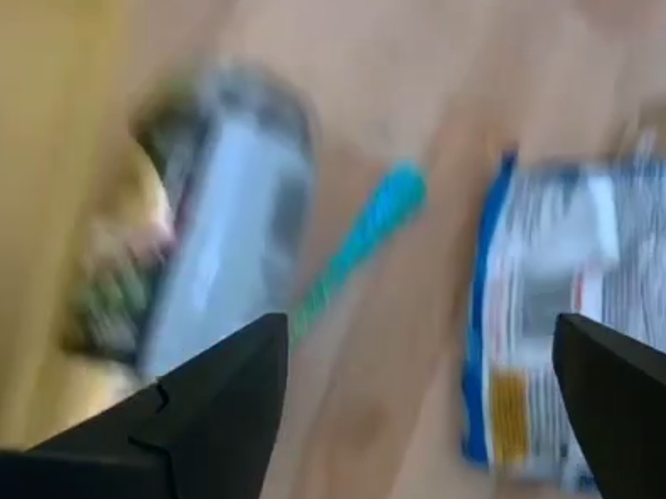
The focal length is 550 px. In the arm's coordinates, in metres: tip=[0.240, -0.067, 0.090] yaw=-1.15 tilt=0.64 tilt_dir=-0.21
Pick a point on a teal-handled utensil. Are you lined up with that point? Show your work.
Teal-handled utensil: at (395, 203)
Spot straight below the gripper: (292, 330)
Offset right in the image ≈ 0.043 m
Offset up in the image ≈ 0.052 m
Image right, in the arm's axes = (cos(yaw), sin(yaw)) = (cos(-1.15), sin(-1.15)) = (0.408, -0.913)
Image up, in the arm's axes = (-sin(yaw), cos(yaw)) = (0.913, 0.408)
Move = offset right × image right + offset up × image up = 0.043 × (0.408, -0.913) + 0.052 × (0.913, 0.408) = (0.065, -0.018) m
New position = tip + move = (0.240, -0.067) + (0.065, -0.018) = (0.305, -0.085) m
Length of the move = √(0.065² + (-0.018)²) = 0.067 m
Lined up (within 0.02 m)? 0.067 ≥ 0.02, so no
